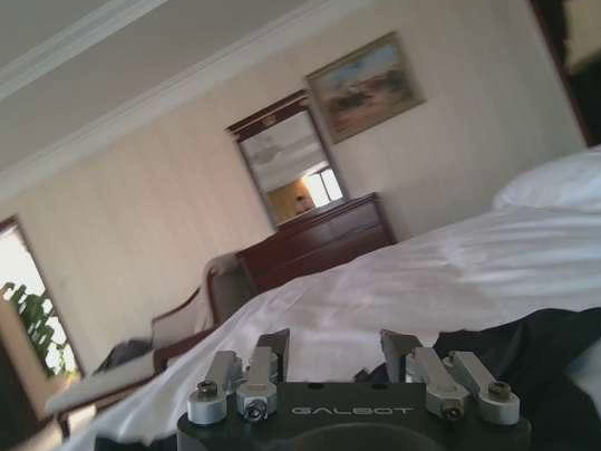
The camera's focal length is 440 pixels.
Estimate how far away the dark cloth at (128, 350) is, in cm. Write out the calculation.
True size ≈ 41.0 cm
Edge pixels: (102, 361), (149, 342)
Size in pixels = √((149 − 102)² + (361 − 342)²) = 51 px
Distance from the camera = focal length × true size / size in pixels = 440 × 41.0 / 51 = 353.7 cm
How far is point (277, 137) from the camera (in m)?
3.554
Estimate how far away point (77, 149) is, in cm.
390.0
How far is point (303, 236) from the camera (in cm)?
317.3
